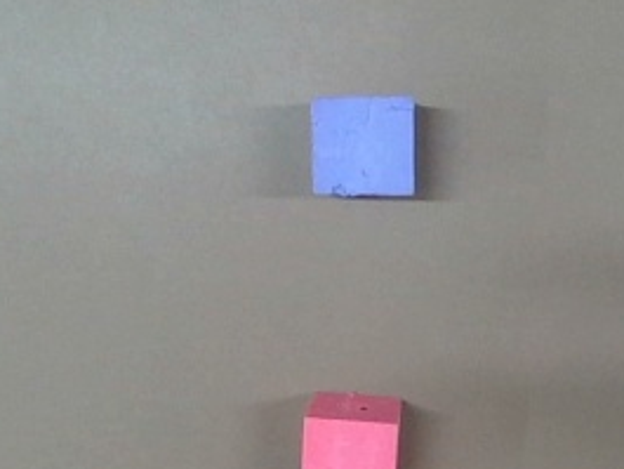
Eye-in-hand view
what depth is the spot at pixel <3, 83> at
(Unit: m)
Roughly 0.639 m from the viewpoint.
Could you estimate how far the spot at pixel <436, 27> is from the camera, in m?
I'd estimate 0.600 m.
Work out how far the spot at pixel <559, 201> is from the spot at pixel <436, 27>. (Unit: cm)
Estimated: 14.0 cm.
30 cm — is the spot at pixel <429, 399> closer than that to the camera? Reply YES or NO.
NO
